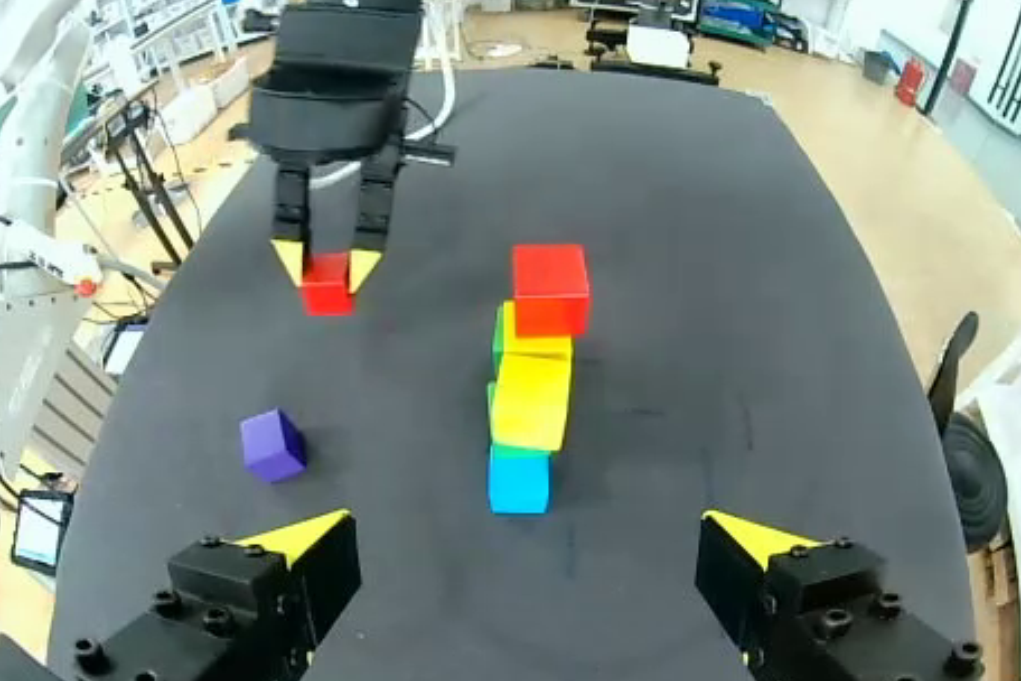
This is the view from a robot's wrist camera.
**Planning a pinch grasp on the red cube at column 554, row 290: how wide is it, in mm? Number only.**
29

